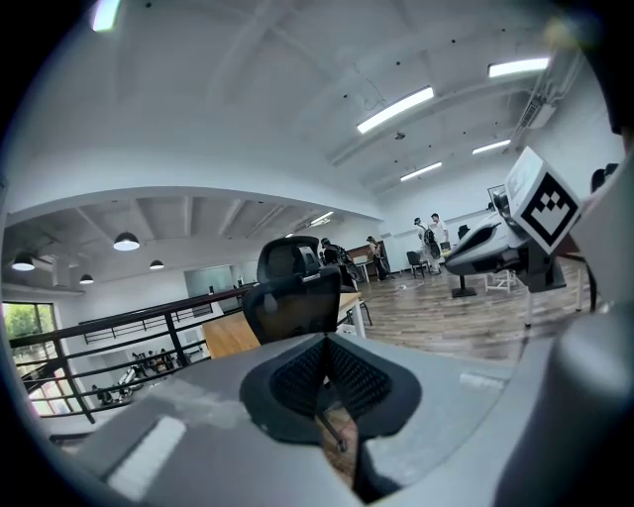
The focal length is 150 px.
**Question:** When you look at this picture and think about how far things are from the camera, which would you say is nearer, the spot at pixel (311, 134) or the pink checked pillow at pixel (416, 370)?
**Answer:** not in view

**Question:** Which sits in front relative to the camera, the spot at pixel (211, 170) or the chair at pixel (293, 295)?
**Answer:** chair at pixel (293, 295)

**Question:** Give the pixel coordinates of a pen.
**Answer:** not in view

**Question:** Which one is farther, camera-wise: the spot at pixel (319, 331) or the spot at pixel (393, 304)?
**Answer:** spot at pixel (393, 304)

